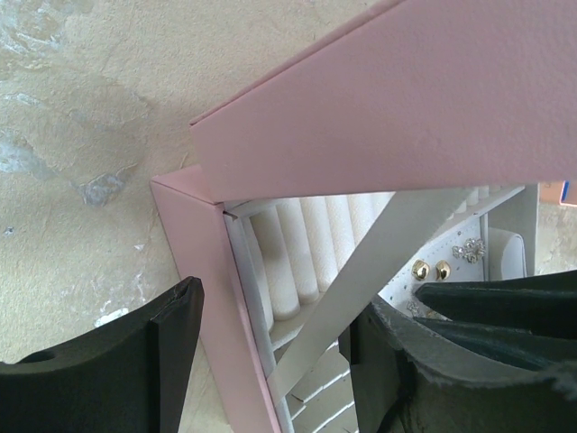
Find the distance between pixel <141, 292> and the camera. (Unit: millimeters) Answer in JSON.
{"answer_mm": 203}

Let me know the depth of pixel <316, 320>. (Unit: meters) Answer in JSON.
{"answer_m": 0.106}

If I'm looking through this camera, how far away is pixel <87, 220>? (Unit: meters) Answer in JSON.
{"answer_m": 0.182}

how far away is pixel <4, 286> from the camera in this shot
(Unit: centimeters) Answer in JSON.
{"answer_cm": 16.8}

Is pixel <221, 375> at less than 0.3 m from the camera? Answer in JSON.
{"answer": true}

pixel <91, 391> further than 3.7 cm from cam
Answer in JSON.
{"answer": true}

